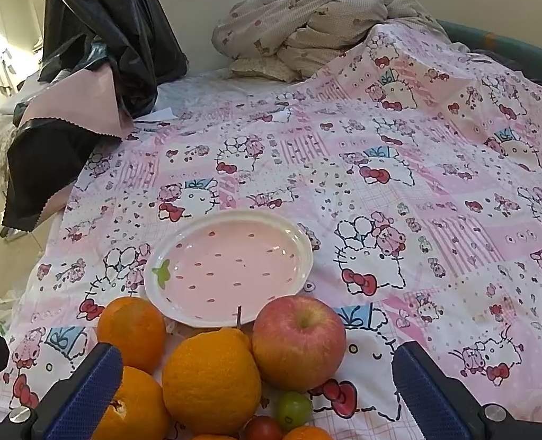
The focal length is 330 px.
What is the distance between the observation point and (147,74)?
0.818 meters

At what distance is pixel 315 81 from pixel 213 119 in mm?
355

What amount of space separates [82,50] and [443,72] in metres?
1.177

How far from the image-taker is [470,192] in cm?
44.6

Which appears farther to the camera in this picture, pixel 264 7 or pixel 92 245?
pixel 264 7

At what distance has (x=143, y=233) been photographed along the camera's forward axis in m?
0.467

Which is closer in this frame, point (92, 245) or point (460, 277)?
point (460, 277)

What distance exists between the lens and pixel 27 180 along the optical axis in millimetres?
522

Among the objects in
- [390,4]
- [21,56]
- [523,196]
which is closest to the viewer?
[523,196]

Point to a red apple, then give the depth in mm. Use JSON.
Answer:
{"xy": [298, 342], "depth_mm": 235}

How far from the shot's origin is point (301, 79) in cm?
109.4

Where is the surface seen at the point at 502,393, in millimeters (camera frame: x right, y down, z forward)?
(211, 147, 206)

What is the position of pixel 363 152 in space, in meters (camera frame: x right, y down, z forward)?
(0.171, -0.127, 0.581)

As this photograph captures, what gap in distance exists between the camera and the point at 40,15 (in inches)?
100.21

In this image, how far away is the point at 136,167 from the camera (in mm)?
635

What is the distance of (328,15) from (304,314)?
0.948m

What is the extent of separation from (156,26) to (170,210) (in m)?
1.216

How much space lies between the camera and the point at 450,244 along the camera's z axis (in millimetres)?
366

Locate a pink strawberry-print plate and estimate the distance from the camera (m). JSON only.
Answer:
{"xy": [229, 266], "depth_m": 0.403}
